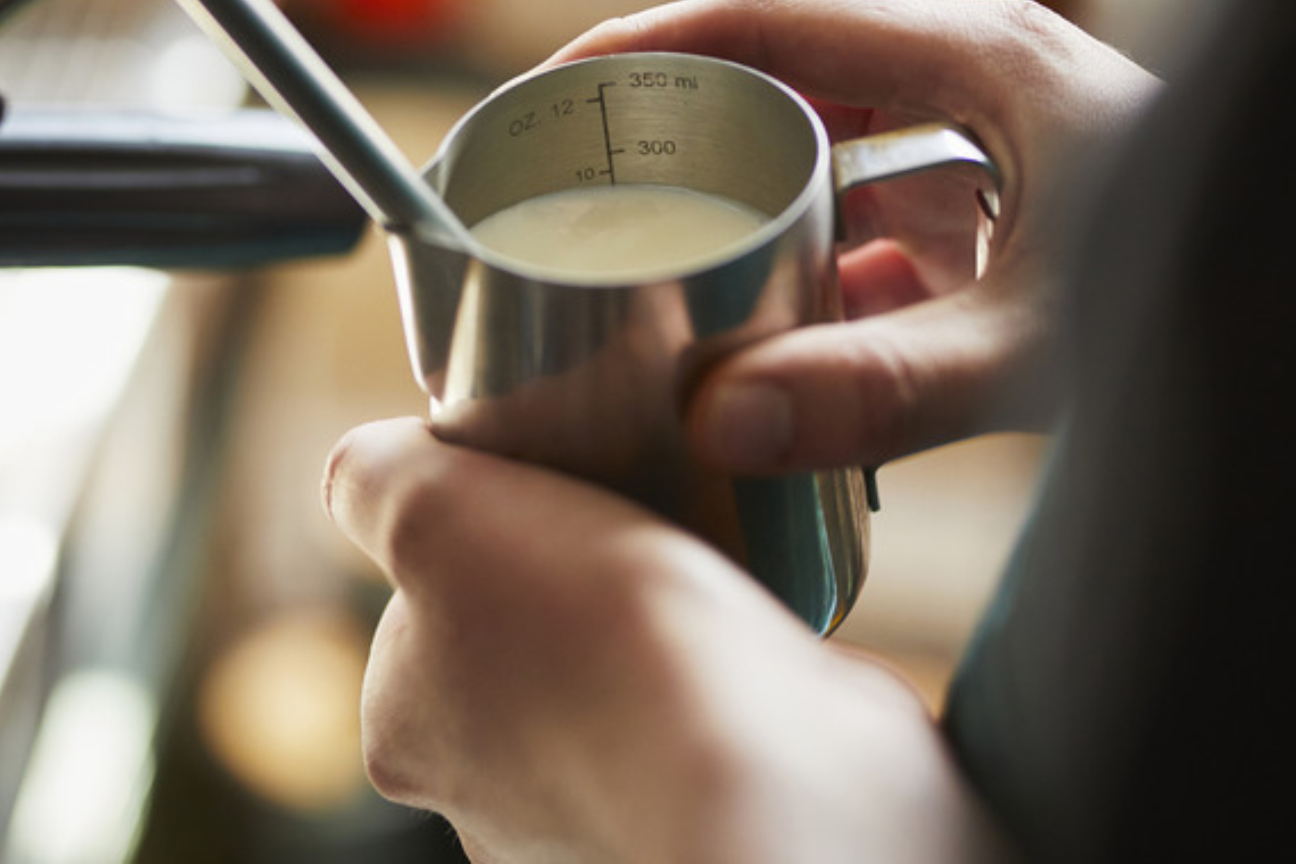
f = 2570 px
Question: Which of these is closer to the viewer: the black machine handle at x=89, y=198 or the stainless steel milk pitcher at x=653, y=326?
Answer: The stainless steel milk pitcher

